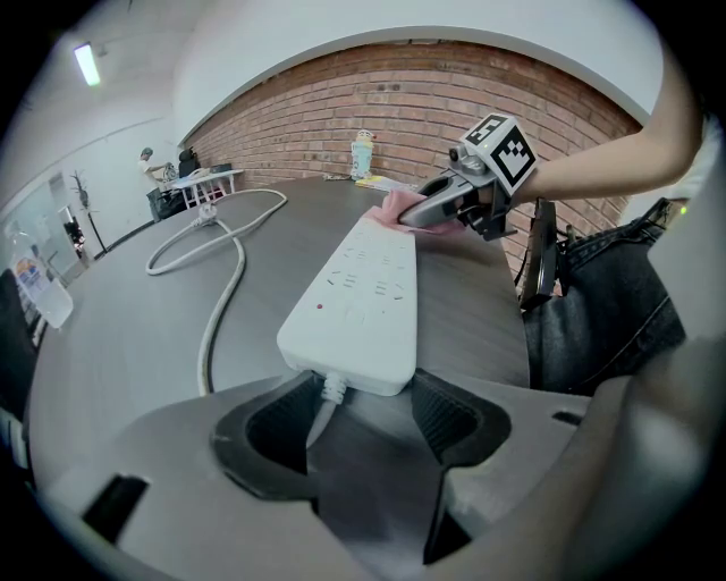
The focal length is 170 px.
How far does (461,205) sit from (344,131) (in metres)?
0.906

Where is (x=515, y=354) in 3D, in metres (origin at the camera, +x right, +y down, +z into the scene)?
(0.146, 0.065, 0.129)

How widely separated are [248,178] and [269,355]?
1.943 metres

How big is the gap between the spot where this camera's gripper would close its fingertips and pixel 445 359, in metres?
0.059

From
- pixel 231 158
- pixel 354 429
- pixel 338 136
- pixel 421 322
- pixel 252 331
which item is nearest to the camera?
pixel 354 429

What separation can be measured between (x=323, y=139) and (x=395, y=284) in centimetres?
109.7

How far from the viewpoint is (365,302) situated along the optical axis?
112mm

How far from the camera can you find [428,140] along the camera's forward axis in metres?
0.565

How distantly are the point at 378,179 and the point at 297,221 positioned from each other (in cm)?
54.8

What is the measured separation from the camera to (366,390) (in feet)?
0.325

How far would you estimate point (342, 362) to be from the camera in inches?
3.42

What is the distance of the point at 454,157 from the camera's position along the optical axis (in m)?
0.183

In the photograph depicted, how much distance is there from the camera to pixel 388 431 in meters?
0.084

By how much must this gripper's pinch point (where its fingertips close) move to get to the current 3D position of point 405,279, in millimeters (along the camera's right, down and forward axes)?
(23, -59, 19)

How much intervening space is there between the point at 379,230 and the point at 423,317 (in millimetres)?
123

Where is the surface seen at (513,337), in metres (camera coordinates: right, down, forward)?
(0.156, 0.053, 0.144)

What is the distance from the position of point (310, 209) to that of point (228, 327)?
0.313 metres

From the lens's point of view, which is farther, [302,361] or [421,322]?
[421,322]

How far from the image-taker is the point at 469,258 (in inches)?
10.31

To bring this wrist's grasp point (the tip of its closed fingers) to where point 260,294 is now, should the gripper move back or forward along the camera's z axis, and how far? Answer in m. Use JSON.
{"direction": "forward", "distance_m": 0.045}

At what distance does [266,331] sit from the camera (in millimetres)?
126

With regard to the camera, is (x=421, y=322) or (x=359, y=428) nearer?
(x=359, y=428)

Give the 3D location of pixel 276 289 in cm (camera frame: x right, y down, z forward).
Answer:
(-9.0, 0.2, 16.2)

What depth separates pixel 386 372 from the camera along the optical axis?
0.085 metres

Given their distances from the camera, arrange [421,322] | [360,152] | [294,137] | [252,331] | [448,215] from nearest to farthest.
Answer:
[252,331], [421,322], [448,215], [360,152], [294,137]

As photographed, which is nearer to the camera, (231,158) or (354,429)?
(354,429)

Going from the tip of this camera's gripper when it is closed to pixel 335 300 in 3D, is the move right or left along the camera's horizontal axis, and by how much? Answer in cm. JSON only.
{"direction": "left", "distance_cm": 2.8}
